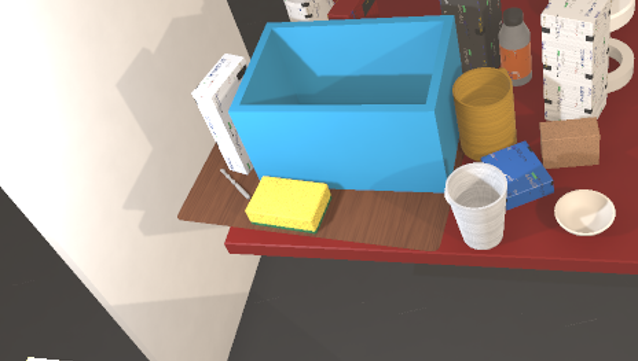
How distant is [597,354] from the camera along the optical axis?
165.2 centimetres

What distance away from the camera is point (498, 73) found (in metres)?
1.099

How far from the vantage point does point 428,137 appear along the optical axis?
1037mm

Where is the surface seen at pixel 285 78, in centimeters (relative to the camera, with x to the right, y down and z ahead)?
(-5.6, -16.9, 126.1)

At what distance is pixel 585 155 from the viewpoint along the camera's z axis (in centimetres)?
107.5

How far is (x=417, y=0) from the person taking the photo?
1.438m

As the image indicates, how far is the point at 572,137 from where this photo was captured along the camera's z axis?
1051 millimetres

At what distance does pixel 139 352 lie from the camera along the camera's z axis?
1950 millimetres

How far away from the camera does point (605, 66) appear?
1.092 meters

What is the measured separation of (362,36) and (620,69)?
399 millimetres

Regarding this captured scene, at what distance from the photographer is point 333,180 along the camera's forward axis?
3.816ft

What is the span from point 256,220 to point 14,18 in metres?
0.478

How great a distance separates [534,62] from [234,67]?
495mm

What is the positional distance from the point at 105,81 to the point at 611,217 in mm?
886

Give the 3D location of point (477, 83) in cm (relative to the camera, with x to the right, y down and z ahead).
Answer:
(23.6, -14.5, 112.7)

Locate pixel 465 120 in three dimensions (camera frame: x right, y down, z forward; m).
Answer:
(0.210, -0.087, 1.091)
